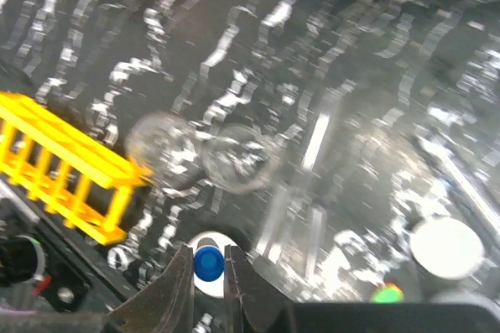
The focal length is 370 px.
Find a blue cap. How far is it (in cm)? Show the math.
Pixel: (208, 262)
Edges: (208, 246), (208, 281)
Apparent size = 281 - 246 = 35 px
Real size ~ 1.3 cm
Depth = focal length * real size / apparent size = 370 * 1.3 / 35 = 13.7 cm
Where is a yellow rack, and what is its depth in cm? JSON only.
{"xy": [82, 155], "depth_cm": 38.4}
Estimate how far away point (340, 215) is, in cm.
34.8
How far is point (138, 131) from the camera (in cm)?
37.9
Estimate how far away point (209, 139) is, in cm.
39.7
